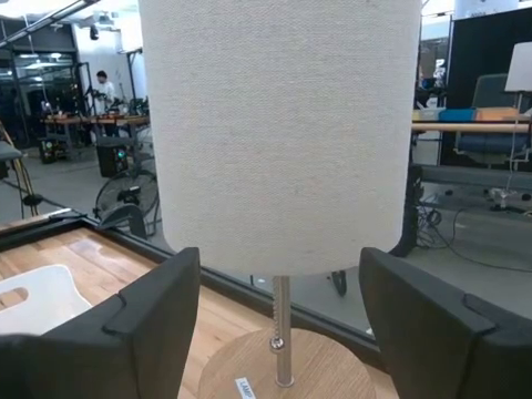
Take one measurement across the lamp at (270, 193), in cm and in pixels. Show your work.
Physical size ≈ 13.5 cm
Opposite edges: (160, 193), (405, 193)
Size in pixels = 405 - 160 = 245 px
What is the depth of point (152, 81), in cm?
18.6
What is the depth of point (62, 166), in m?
4.477
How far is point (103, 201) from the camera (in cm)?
272.3
